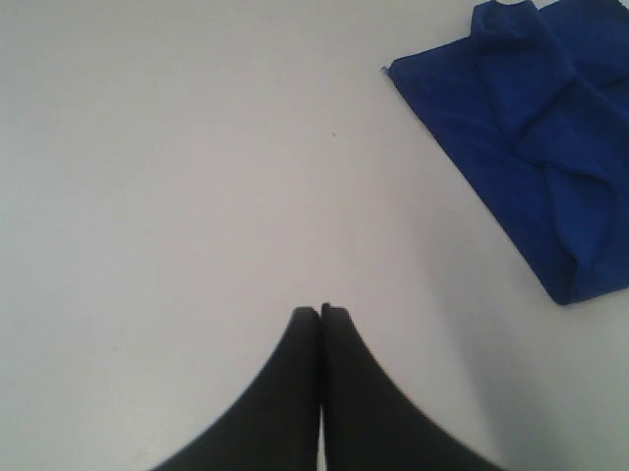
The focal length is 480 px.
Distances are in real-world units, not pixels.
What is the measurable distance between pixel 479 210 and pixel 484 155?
0.197ft

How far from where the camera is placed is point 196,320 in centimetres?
39.0

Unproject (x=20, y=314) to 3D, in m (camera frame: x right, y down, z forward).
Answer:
(-0.239, 0.082, 0.399)

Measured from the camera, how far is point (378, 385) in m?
0.081

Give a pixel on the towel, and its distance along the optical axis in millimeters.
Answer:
(530, 127), 470 millimeters

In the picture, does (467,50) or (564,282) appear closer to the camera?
(564,282)

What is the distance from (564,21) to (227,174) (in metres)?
0.391

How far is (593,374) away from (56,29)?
2.169 ft

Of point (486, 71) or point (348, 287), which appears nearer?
point (348, 287)

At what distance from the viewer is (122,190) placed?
0.462 m

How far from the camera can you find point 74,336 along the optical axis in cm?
38.7

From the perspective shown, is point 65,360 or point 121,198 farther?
point 121,198

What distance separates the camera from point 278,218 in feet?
1.435

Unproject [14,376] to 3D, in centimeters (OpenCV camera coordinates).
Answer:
(-22.7, 12.4, 37.2)

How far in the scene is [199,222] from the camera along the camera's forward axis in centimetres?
43.9

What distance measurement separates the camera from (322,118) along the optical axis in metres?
0.500

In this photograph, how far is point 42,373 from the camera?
1.221ft

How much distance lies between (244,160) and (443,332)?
243 mm
